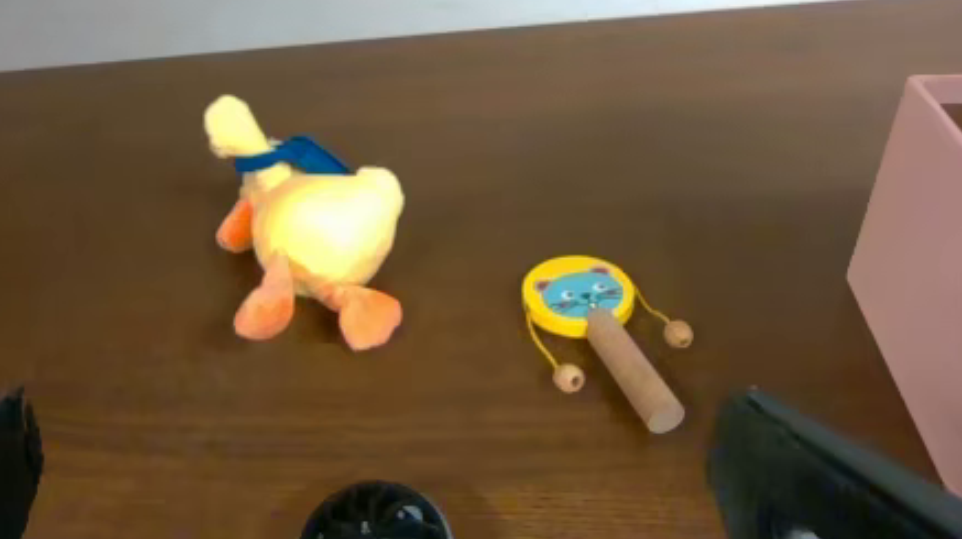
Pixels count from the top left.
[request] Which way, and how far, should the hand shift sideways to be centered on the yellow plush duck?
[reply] 3.0 cm left
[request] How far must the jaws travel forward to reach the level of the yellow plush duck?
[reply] 22.2 cm
